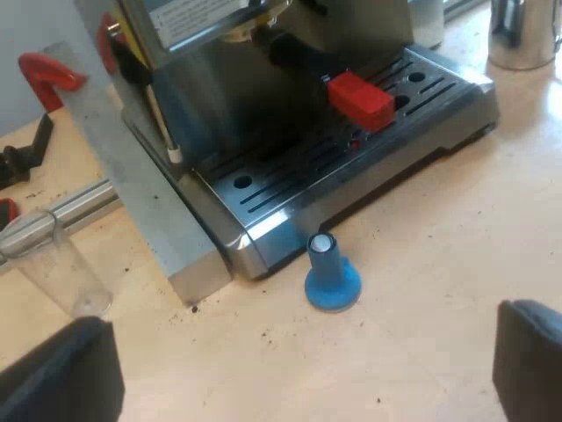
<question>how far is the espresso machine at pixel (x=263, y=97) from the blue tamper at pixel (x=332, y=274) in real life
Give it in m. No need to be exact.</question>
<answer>0.22 metres</answer>
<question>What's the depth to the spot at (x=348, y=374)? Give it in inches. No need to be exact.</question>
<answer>Looks like 17 inches.</answer>
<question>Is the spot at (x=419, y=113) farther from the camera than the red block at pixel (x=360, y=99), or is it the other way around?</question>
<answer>The spot at (x=419, y=113) lies farther out.</answer>
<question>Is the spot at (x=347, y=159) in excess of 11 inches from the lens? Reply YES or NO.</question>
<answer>YES.</answer>
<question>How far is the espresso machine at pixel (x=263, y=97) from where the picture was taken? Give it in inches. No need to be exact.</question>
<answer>It's roughly 22 inches from the lens.</answer>
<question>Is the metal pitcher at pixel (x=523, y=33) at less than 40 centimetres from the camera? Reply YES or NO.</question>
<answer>NO.</answer>
